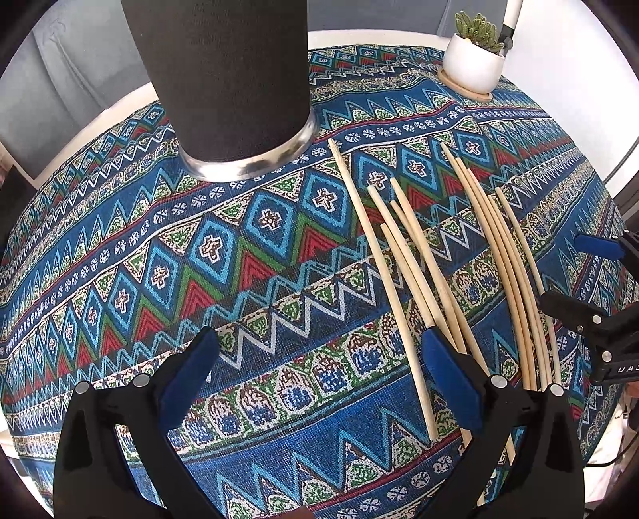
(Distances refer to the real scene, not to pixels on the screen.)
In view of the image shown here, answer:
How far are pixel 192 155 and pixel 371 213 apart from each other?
129mm

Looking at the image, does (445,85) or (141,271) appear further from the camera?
(445,85)

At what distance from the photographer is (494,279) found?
12.4cm

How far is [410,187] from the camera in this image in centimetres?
15.0

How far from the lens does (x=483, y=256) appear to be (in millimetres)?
130

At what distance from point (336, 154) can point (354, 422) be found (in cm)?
16.3

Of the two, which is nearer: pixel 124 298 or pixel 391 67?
pixel 124 298

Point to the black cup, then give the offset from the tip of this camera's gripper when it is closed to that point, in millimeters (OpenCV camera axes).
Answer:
(224, 79), offset (-48, -128, -36)

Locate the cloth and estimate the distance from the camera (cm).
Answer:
(280, 256), 13.2 cm

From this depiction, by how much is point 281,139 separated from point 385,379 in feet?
0.512

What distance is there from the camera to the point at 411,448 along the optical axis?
0.090m

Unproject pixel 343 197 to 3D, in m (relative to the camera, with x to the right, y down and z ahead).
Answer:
(0.015, -0.038, 0.146)

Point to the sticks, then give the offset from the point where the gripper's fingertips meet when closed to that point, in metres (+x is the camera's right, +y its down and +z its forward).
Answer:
(411, 277), offset (0.050, -0.025, -0.006)

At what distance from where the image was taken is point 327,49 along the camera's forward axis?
0.250 metres

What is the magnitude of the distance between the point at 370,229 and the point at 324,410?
0.098m

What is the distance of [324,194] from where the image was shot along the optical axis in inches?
5.78

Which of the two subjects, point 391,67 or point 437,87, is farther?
point 391,67

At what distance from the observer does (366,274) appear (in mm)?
127

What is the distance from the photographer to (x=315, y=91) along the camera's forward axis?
197 mm

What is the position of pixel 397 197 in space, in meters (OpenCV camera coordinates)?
(0.050, -0.039, 0.145)
